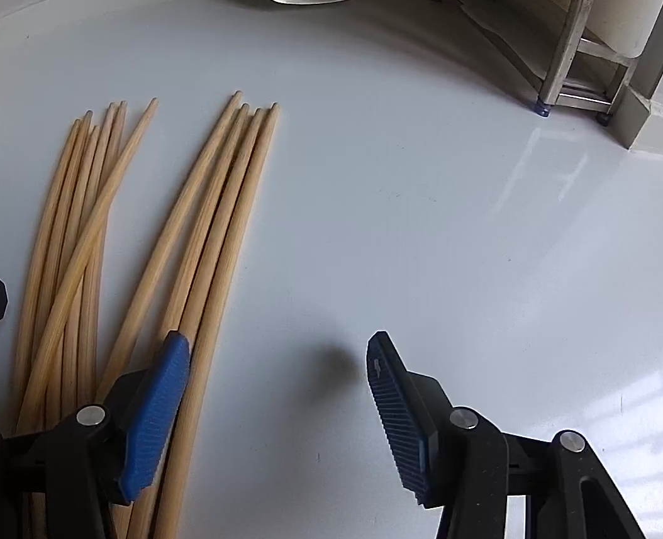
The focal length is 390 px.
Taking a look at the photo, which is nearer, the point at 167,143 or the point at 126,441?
the point at 126,441

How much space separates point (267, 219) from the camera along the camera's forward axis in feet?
0.524

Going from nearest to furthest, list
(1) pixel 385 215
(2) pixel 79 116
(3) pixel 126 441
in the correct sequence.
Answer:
1. (3) pixel 126 441
2. (1) pixel 385 215
3. (2) pixel 79 116

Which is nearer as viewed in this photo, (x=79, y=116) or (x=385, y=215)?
(x=385, y=215)

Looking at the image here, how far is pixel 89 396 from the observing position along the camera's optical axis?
11.0 centimetres

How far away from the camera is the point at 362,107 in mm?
207

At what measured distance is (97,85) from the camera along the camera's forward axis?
0.703 feet

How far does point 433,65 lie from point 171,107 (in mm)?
182

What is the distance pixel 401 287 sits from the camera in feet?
0.485

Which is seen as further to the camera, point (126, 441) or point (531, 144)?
point (531, 144)

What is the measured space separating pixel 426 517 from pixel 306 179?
14.6 cm

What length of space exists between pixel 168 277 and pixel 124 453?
0.086m

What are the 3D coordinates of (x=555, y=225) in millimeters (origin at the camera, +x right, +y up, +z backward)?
(115, 21, -173)

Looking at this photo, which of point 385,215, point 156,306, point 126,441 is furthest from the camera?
point 385,215

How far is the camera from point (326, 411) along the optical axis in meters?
0.122

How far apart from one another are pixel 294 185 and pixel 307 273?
47 mm

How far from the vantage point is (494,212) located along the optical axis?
0.173 m

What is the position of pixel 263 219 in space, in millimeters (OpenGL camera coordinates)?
(-28, 21, -160)

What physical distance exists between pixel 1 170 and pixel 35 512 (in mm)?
199

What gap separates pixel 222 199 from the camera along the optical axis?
16.1cm

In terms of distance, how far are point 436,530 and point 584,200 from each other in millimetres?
182

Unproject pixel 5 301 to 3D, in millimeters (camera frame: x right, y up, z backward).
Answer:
(-128, -15, -114)

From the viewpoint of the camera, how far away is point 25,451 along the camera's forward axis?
0.059 m
